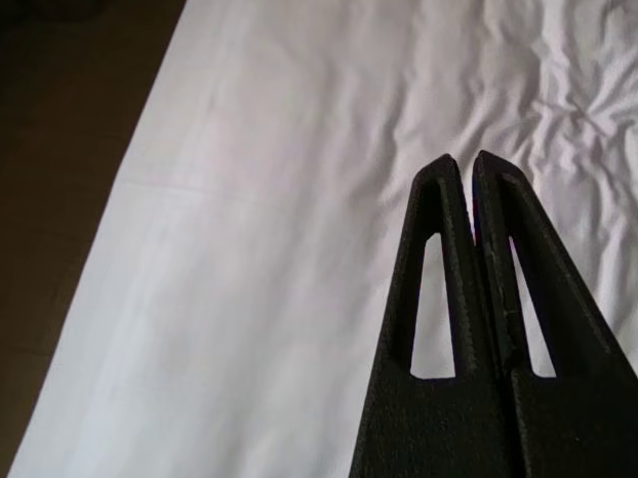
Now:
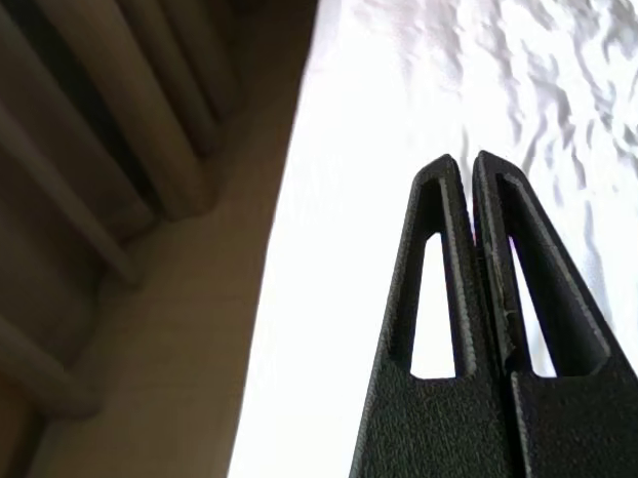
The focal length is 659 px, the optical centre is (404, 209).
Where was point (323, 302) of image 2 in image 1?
[165, 293]
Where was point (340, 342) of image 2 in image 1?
[174, 357]
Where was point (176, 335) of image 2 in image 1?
[27, 166]
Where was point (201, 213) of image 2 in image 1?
[81, 19]
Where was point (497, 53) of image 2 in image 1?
out of view
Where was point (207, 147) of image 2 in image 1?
out of view
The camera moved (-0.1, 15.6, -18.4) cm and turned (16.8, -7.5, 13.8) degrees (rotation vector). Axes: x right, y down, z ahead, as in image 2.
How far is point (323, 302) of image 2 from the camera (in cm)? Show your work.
Same point in image 1: (165, 293)
Lens distortion: small
Without the rotation = (165, 293) rotated by (-16.8, 7.5, -13.8) degrees = (293, 544)
Disparity in y = 544 - 302 = 242 px
Pixels from centre = 544 - 209 = 335 px
Depth = (focal length · move down - pixels from centre · move ahead) / disparity = (659 · 15.6 - 335 · (-18.4)) / 242 = (10280.4 - (-6164)) / 242 = 16444.4 / 242 = 68.0 cm
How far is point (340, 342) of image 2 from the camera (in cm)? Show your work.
Same point in image 1: (174, 357)
Lens distortion: small
Without the rotation = (174, 357) rotated by (-16.8, 7.5, -13.8) degrees = (314, 618)
Disparity in y = 618 - 342 = 276 px
Pixels from centre = 618 - 209 = 409 px
Depth = (focal length · move down - pixels from centre · move ahead) / disparity = (659 · 15.6 - 409 · (-18.4)) / 276 = (10280.4 - (-7525.6)) / 276 = 17806 / 276 = 64.5 cm
